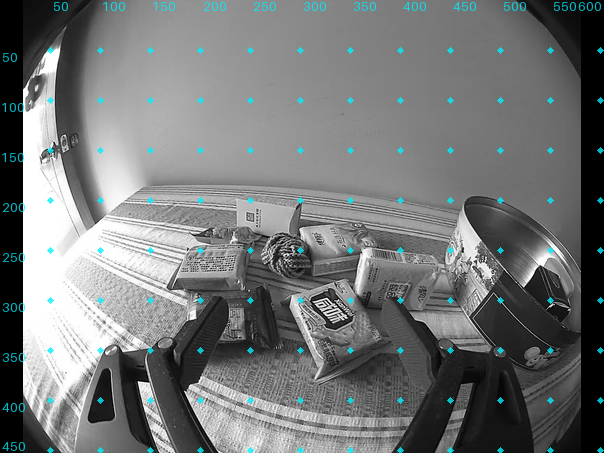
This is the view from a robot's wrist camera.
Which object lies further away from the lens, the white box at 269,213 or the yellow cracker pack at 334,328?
The white box is the farther one.
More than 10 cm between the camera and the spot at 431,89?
yes
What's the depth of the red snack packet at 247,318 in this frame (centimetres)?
It's roughly 14.1 cm from the lens.
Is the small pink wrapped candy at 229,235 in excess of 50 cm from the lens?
no
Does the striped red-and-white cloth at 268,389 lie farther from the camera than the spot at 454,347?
yes
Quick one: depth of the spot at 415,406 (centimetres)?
Depth: 10.0 cm.
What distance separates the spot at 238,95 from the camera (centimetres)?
Maybe 30.0 cm.
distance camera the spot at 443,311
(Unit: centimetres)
That's 16.6 cm.
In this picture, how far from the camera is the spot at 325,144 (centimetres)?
Looks like 33.1 cm.
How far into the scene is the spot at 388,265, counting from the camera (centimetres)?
It's 15.1 cm away.
